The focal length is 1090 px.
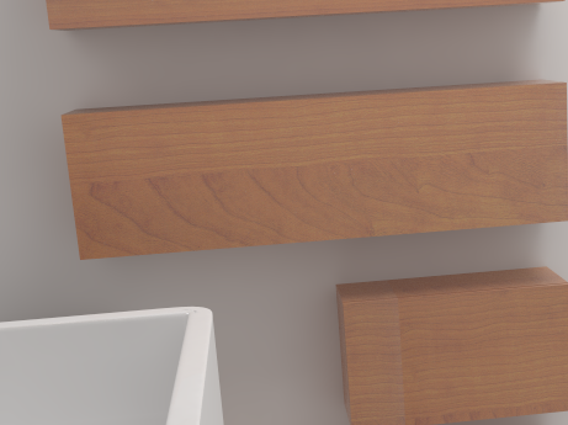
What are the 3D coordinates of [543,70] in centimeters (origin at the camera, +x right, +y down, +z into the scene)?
(49, -27, 205)

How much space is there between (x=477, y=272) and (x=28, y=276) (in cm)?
84

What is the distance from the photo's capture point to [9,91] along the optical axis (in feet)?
6.66

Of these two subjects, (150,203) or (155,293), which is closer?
(150,203)

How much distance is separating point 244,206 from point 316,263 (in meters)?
0.25

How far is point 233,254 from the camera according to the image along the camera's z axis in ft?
6.84

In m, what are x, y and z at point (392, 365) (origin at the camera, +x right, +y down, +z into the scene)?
(0.20, 0.28, 1.96)

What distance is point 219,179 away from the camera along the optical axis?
6.23 feet

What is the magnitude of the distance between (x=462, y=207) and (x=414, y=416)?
40cm

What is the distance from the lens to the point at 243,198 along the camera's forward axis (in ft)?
6.25

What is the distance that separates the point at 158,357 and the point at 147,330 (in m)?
0.04

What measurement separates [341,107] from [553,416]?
0.79m

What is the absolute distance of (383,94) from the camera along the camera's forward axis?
1.89 metres

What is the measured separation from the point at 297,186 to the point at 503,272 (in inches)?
18.3

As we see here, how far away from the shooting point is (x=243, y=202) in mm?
1907

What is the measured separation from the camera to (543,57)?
2050 mm

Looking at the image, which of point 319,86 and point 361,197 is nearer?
point 361,197

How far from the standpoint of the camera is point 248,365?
2.12 metres

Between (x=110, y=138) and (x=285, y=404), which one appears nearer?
(x=110, y=138)

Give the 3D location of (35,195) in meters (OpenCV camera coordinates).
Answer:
(-0.45, -0.03, 2.06)

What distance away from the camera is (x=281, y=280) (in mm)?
2096
